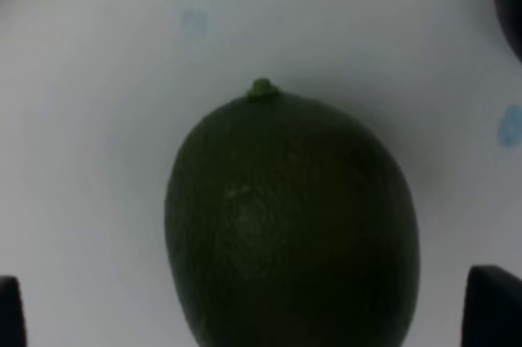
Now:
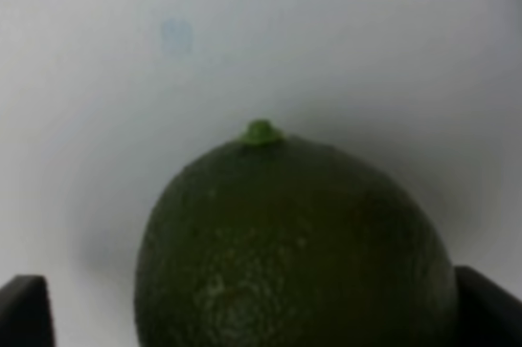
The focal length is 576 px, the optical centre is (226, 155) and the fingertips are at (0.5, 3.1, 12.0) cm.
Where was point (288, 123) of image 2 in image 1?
[284, 84]
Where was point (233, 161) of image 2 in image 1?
[242, 107]
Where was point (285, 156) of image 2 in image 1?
[282, 102]
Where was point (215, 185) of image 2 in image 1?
[230, 125]
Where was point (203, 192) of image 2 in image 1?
[220, 131]
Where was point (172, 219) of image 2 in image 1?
[197, 151]
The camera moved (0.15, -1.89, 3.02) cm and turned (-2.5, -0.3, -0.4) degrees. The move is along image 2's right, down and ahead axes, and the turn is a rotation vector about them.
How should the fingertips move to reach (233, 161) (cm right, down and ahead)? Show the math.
Match in image 1: (242, 107)
Lens distortion: small
Without the rotation = (242, 107) rotated by (2.5, 0.3, 0.4) degrees = (246, 82)
Disparity in y = 82 − 161 = -79 px
Pixels from centre = 82 − 155 = -73 px
Depth = (focal length × move down − pixels from centre × move ahead) / disparity = (576 × (-1.89) − (-73) × 3.02) / (-79) = (-1088.64 − (-220.46)) / (-79) = -868.18 / (-79) = 11.0 cm
Right of the camera = (x − centre x) × depth / focal length = (233 − 226) × 11.0 / 576 = 0.1 cm
Down from the camera = (y − centre y) × depth / focal length = (161 − 155) × 11.0 / 576 = 0.1 cm
Offset = (right, down, depth) − fingertips = (0.1, 0.1, 11.0) − (0.5, 3.1, 12.0) = (-0.4, -3.0, -1.0) cm
If I closed now, would that point be between the fingertips? no
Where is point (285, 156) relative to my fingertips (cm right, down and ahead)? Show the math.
Match in image 1: (282, 102)
Lens distortion: small
Without the rotation = (282, 102) rotated by (2.5, 0.3, 0.4) degrees = (286, 77)
Disparity in y = 77 − 156 = -79 px
Pixels from centre = 77 − 155 = -78 px
Depth = (focal length × move down − pixels from centre × move ahead) / disparity = (576 × (-1.89) − (-78) × 3.02) / (-79) = (-1088.64 − (-235.56)) / (-79) = -853.08 / (-79) = 10.8 cm
Right of the camera = (x − centre x) × depth / focal length = (285 − 226) × 10.8 / 576 = 1.1 cm
Down from the camera = (y − centre y) × depth / focal length = (156 − 155) × 10.8 / 576 = 0.0 cm
Offset = (right, down, depth) − fingertips = (1.1, 0.0, 10.8) − (0.5, 3.1, 12.0) = (0.6, -3.1, -1.2) cm
If I closed now, would that point be between the fingertips? no
